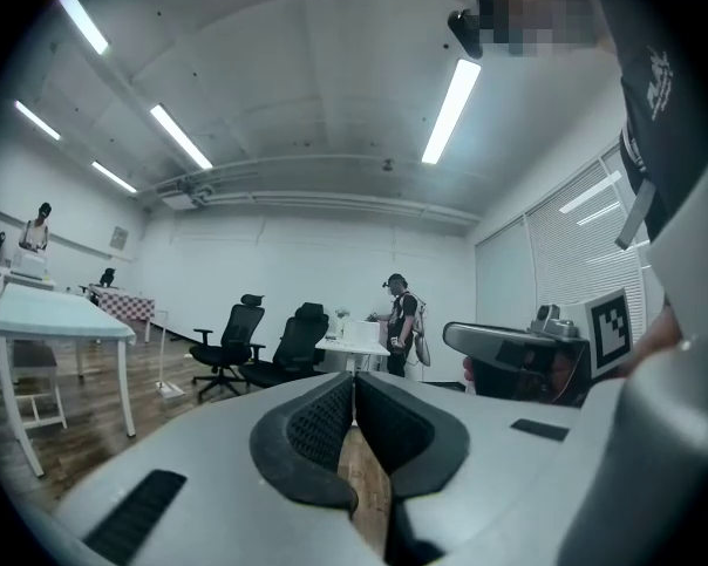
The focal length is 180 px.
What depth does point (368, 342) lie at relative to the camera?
5.218 ft

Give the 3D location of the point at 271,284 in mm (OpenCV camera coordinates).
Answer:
(-1408, 18, 2853)

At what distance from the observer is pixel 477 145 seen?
1917 mm

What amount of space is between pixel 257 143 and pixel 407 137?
2550 mm

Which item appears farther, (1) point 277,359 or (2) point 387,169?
(2) point 387,169

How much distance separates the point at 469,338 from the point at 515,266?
2535 mm

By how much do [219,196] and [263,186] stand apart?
0.87 m

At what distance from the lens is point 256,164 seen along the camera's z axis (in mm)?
2650

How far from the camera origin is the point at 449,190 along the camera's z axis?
8.917 ft

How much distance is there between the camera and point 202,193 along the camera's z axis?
2.61 meters

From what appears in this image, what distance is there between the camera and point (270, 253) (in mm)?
2962

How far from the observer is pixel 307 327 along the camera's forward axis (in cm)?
187.1

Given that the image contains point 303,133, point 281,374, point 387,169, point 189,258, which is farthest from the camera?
point 189,258

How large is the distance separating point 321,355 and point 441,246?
264.9 cm

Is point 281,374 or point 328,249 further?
point 328,249

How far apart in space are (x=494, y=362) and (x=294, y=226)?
335.2 cm

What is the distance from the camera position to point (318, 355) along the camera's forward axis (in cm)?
215.4

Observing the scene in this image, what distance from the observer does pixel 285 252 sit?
116.56 inches

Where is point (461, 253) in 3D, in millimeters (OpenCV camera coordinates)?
(1935, -534, 2902)

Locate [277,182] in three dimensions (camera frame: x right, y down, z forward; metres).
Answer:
(-1.523, -2.017, 3.096)

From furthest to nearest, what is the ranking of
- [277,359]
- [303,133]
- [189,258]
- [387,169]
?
[189,258] → [303,133] → [387,169] → [277,359]

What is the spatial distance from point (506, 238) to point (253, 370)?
3268 millimetres

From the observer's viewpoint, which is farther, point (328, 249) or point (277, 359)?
point (328, 249)
